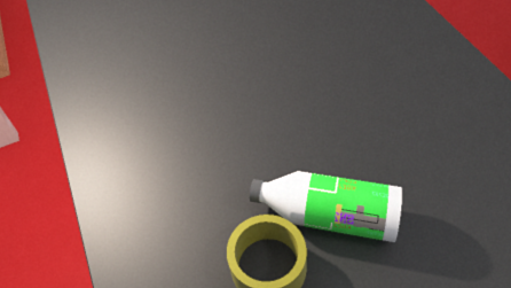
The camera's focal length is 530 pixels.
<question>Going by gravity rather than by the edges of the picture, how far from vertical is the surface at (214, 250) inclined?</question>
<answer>90°</answer>
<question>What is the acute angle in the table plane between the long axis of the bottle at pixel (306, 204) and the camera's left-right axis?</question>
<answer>13°</answer>
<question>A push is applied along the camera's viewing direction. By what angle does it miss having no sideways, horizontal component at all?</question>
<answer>36°</answer>
